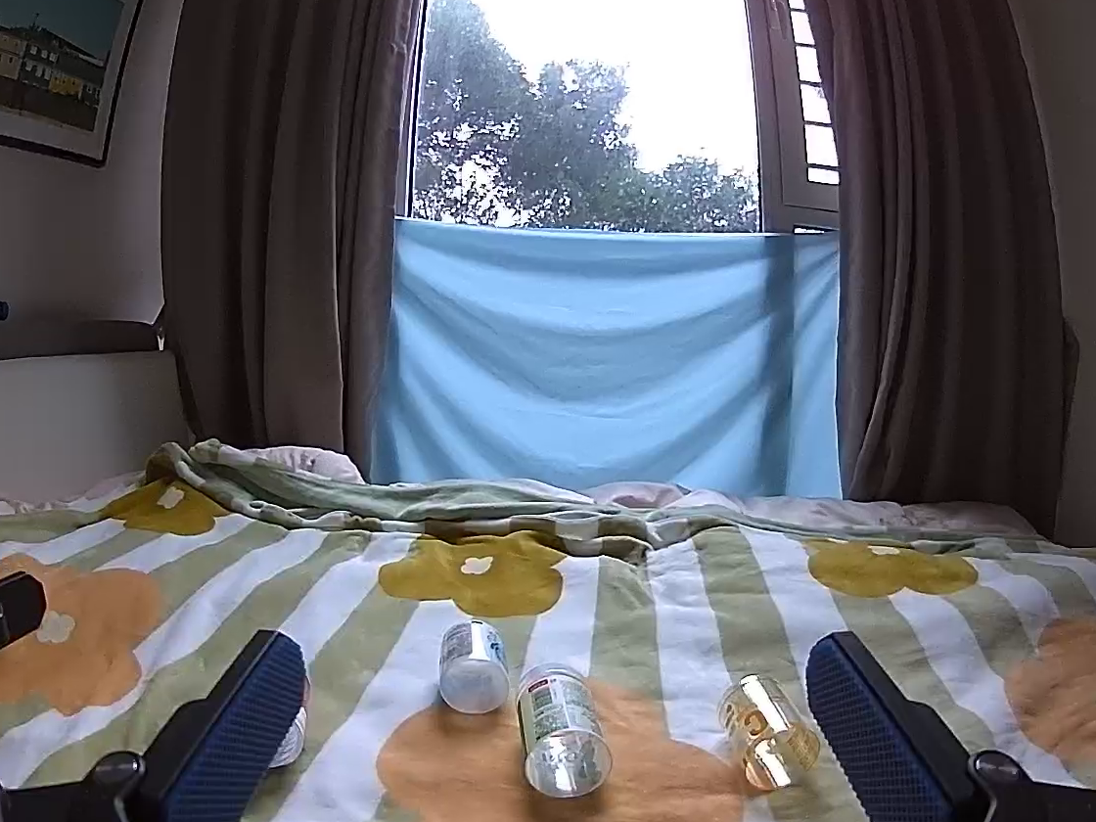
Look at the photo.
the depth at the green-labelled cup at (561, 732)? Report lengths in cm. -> 38.4 centimetres
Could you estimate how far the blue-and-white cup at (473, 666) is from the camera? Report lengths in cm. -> 49.5 centimetres
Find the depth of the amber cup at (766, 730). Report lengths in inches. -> 15.1 inches
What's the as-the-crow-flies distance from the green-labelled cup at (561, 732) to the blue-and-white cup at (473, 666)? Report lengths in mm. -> 134 millimetres
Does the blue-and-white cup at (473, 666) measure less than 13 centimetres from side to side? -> Yep
